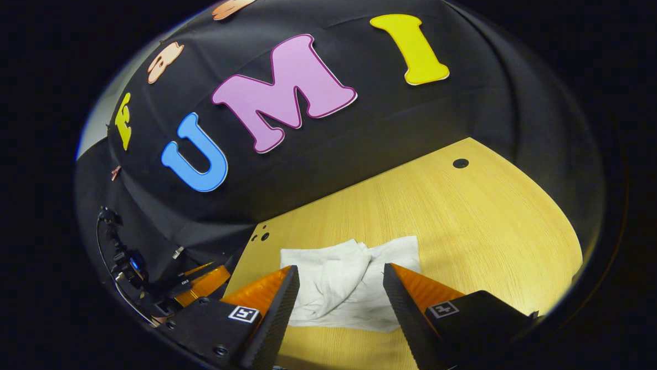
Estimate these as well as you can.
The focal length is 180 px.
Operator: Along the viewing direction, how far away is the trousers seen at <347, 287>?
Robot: The depth is 329 millimeters.
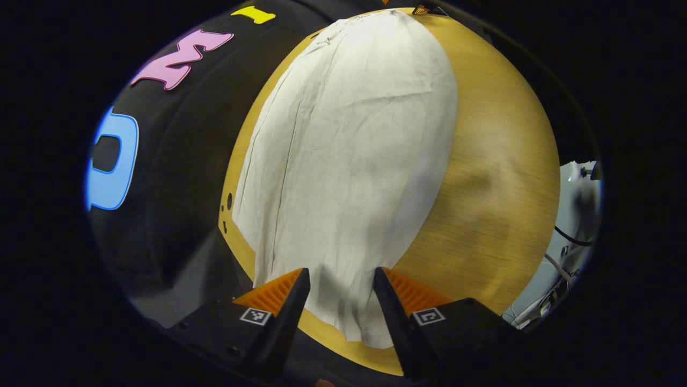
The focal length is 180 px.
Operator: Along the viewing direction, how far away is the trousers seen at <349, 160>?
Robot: The depth is 182 millimeters.
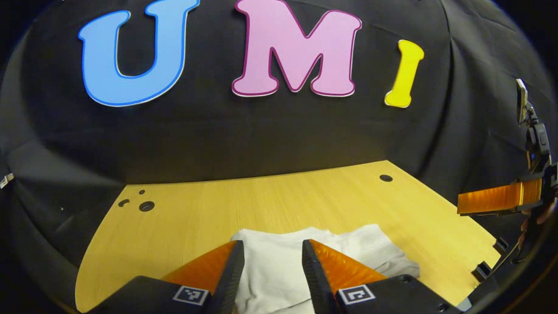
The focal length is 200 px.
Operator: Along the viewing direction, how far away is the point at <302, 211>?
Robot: The depth is 512 millimeters.
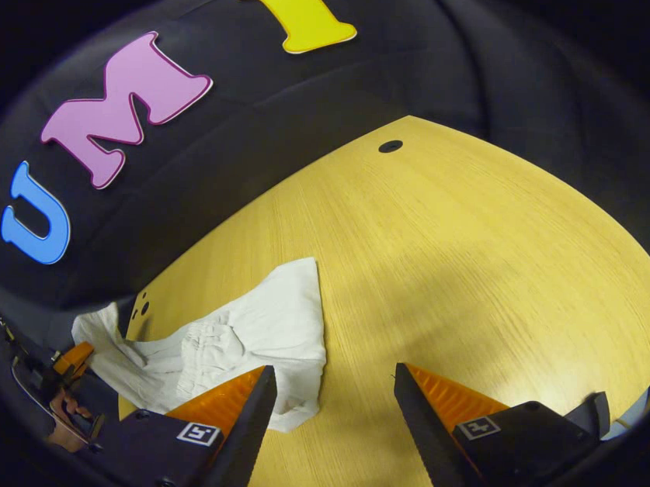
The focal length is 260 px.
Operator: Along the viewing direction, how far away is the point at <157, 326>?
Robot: The depth is 531 millimeters.
